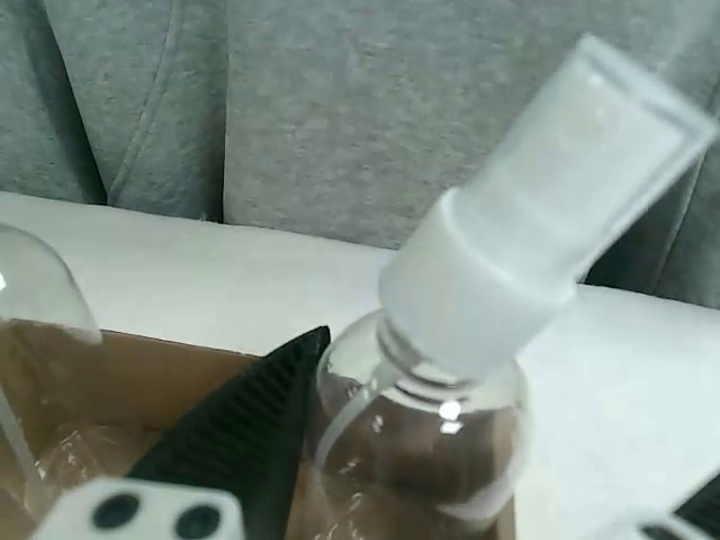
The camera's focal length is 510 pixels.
* **sensor-to-surface at <689, 430> distance:** 18.3 centimeters.
* **measured depth of the surface at <363, 182>:** 23.5 centimeters.
* **further back: the surface at <389, 200> or the surface at <289, 34>:** The surface at <389, 200>.
* **estimated depth of the surface at <657, 343>:** 21.4 centimeters.
